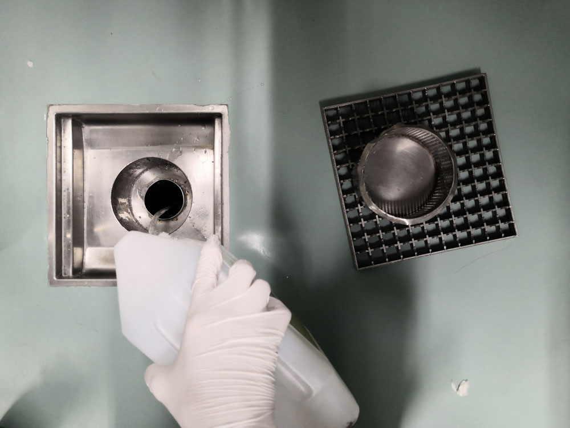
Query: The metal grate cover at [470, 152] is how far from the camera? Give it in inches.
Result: That's 18.7 in.
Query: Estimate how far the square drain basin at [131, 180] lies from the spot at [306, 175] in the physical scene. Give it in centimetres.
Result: ~21.3 cm
